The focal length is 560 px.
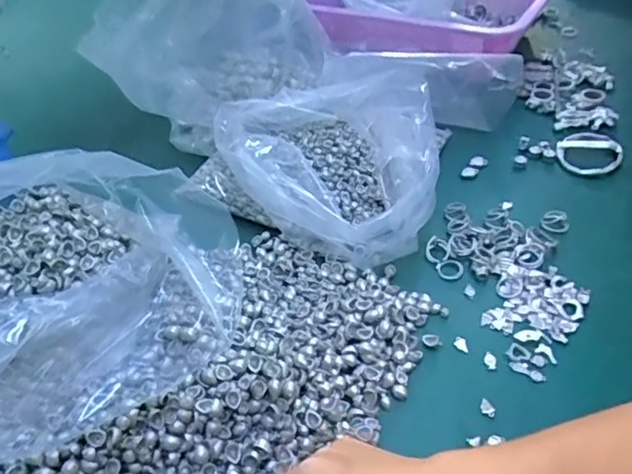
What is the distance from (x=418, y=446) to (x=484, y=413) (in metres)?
0.051

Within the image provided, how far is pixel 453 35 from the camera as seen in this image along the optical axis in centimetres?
59.4

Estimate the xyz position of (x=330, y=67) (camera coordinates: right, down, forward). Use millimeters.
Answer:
(14, -167, 550)

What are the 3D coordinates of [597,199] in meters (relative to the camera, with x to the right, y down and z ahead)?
(0.254, -0.034, 0.506)

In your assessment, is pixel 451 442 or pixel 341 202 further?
pixel 341 202

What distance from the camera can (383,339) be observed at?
1.365 ft

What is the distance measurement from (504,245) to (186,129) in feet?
1.212

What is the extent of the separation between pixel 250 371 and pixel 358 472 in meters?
0.114

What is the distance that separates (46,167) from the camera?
0.468 metres

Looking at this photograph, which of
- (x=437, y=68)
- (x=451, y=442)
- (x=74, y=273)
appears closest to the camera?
(x=451, y=442)

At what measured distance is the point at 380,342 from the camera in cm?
41.5

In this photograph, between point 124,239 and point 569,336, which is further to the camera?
point 124,239

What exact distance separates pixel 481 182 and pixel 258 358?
28.5 cm

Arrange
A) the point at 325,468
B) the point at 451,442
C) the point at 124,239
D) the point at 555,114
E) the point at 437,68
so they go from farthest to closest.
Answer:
the point at 555,114 > the point at 437,68 > the point at 124,239 > the point at 451,442 > the point at 325,468

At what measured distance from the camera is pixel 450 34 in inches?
23.39

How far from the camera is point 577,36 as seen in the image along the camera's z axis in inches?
25.51

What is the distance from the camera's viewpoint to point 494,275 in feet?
1.498

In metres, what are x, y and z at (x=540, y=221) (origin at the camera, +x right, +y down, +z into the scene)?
(0.195, -0.014, 0.485)

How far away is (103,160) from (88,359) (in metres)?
0.158

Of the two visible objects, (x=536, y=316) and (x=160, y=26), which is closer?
(x=536, y=316)

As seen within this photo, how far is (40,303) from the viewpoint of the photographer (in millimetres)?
386

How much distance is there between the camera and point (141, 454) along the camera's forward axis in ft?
1.133

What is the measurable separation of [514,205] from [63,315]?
0.385 metres
